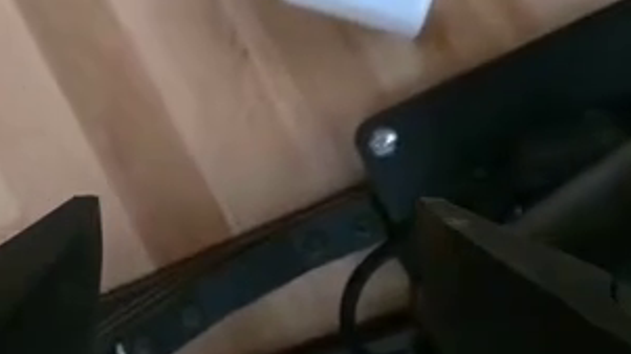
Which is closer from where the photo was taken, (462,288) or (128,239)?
(462,288)

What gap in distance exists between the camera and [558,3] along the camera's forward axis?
25.7 cm

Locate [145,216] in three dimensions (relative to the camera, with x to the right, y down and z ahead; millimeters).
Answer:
(-80, 19, 316)

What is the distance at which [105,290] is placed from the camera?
333 millimetres

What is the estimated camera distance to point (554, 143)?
20.0 cm

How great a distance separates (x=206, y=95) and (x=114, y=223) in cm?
8.1

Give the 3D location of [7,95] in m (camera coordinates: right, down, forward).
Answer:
(-0.149, -0.039, 0.310)

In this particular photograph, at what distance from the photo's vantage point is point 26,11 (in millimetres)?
294

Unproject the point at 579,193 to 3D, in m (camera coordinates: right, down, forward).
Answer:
(0.048, 0.003, 0.136)

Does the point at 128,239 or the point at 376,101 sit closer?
the point at 376,101

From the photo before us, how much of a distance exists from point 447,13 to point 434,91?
0.039 meters

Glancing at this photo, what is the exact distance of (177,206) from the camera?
1.020ft

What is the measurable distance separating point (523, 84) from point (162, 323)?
154 mm

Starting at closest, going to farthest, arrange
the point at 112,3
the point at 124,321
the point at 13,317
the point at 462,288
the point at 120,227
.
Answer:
the point at 13,317, the point at 462,288, the point at 124,321, the point at 112,3, the point at 120,227

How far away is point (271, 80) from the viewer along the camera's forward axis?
282 mm

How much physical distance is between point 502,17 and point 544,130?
0.218 feet

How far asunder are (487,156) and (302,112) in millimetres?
76

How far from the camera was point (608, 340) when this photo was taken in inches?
2.76

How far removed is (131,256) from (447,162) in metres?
0.160

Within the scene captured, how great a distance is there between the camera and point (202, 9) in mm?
280

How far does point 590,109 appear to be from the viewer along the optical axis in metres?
0.214

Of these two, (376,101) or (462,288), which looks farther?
(376,101)

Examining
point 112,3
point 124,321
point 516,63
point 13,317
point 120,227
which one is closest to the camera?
point 13,317
